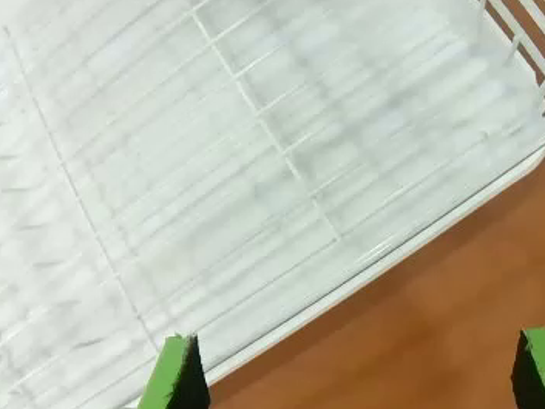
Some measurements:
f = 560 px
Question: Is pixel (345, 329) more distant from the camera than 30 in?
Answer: Nope.

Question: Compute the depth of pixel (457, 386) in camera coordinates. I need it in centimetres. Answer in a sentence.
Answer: The camera sees pixel (457, 386) at a depth of 26.8 cm.

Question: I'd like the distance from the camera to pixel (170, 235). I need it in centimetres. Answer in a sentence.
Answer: Relative to the camera, pixel (170, 235) sits at a depth of 31.7 cm.

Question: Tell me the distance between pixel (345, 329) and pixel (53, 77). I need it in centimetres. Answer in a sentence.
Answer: The distance from pixel (345, 329) to pixel (53, 77) is 24.6 cm.

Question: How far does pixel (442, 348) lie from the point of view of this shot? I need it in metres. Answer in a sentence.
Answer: Pixel (442, 348) is at a depth of 0.272 m.

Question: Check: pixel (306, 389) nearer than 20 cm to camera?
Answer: Nope.

